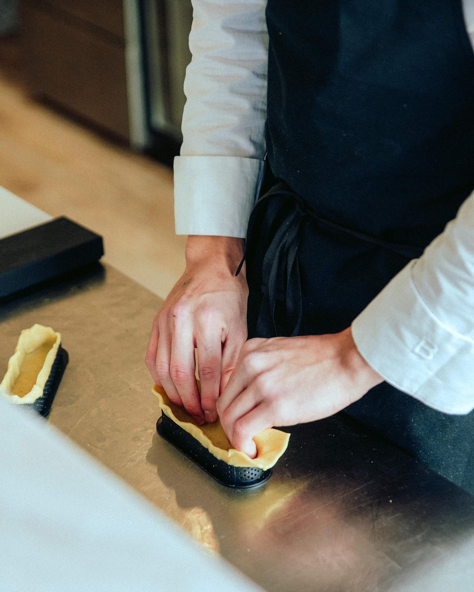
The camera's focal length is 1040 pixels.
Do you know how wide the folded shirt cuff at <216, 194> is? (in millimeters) 106 millimeters.
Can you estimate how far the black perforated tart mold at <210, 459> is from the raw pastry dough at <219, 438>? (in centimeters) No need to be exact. 3 centimeters.
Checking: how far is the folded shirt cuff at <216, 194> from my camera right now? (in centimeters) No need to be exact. 109 centimeters.
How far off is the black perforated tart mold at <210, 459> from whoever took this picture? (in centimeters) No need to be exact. 95 centimeters.
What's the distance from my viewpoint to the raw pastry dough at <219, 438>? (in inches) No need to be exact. 38 inches.
